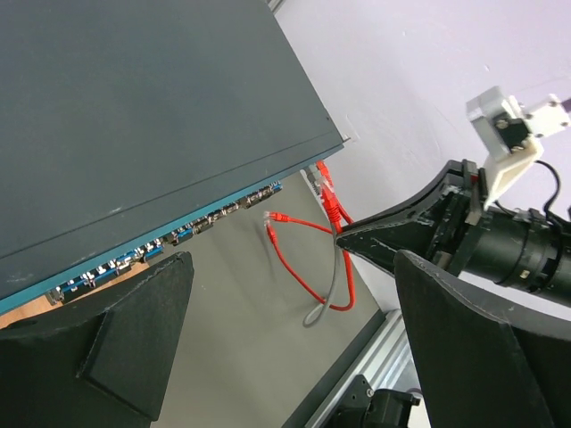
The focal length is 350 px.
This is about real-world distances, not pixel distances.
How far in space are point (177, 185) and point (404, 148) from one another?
56.9 cm

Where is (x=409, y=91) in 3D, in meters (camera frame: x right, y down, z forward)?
(0.225, -0.231, 0.649)

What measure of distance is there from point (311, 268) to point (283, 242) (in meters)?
0.081

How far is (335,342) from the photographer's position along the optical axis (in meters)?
0.661

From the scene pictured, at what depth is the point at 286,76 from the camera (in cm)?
34.6

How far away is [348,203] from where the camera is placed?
0.800 m

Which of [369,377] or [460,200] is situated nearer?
[460,200]

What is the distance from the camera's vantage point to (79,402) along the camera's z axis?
0.073 m

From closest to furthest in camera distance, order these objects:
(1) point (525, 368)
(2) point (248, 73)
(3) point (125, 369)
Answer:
(1) point (525, 368) → (3) point (125, 369) → (2) point (248, 73)

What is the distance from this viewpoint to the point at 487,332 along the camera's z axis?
7.7cm

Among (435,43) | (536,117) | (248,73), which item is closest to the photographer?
(536,117)

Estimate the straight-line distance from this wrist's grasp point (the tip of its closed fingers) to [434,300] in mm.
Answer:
61

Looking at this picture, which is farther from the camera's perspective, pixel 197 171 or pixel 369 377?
pixel 369 377

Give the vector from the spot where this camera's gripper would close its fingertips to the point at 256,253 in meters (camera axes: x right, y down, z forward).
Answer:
(-0.061, 0.050, 0.471)

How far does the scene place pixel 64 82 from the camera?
0.188m

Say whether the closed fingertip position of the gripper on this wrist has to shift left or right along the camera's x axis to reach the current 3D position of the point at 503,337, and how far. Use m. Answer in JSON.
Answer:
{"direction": "right", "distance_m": 0.043}

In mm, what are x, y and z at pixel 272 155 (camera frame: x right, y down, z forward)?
(-14, -49, 289)

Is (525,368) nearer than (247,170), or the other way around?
(525,368)

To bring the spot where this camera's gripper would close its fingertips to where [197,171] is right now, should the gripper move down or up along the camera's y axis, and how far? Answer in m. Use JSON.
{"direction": "up", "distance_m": 0.047}

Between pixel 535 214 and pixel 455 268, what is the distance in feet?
0.237

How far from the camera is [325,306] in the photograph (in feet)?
2.172

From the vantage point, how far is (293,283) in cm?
64.8

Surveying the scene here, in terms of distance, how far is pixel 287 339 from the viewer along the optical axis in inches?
23.31

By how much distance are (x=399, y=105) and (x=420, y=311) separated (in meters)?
0.625

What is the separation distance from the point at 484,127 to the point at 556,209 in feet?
1.530

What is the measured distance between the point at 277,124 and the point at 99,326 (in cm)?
25.3

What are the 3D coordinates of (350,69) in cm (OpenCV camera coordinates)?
(12.2, -29.3, 70.4)
